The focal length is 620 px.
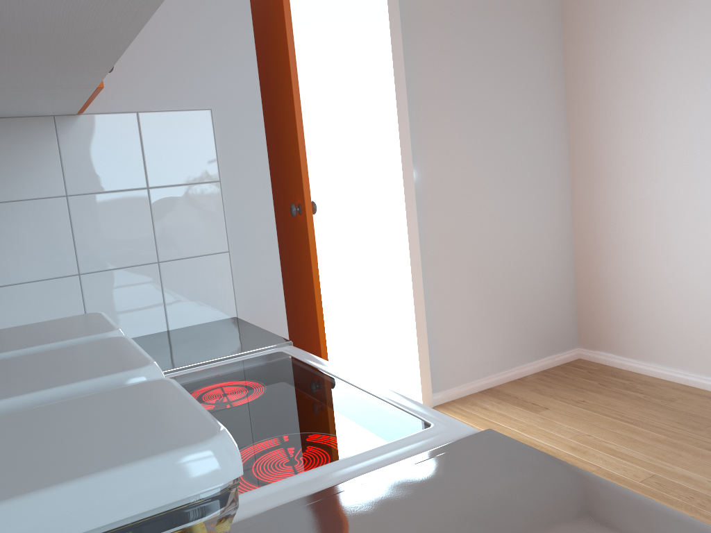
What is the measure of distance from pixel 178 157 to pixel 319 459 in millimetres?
1013

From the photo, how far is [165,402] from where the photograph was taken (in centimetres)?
24

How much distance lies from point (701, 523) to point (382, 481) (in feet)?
1.01

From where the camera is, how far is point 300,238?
5.89 ft

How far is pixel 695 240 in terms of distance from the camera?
116 inches

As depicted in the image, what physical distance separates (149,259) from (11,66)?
699mm

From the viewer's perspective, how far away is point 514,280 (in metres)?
3.39

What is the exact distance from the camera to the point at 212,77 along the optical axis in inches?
62.5

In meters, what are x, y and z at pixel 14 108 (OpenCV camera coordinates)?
(-0.66, -0.31, 1.27)

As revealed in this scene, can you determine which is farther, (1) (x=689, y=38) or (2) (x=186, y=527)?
(1) (x=689, y=38)

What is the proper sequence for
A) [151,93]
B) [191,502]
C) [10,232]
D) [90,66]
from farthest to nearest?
[151,93], [10,232], [90,66], [191,502]

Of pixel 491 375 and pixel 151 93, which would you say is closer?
pixel 151 93

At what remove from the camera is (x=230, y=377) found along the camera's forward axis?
1.13m

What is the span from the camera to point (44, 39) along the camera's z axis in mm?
774

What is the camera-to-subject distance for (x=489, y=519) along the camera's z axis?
0.59 m

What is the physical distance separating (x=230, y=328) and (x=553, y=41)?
2761 millimetres

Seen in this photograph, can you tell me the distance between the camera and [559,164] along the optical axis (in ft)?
11.5

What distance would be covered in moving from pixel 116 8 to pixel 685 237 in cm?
303

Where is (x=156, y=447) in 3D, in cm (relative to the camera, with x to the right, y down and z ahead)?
(-6, 6, 20)

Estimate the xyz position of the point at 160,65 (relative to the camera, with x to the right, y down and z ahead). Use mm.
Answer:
(-438, -480, 1522)

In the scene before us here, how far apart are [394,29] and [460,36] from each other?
0.42 meters

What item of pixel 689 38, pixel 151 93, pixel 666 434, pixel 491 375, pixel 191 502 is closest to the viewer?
pixel 191 502

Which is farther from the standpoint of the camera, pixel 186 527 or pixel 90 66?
pixel 90 66
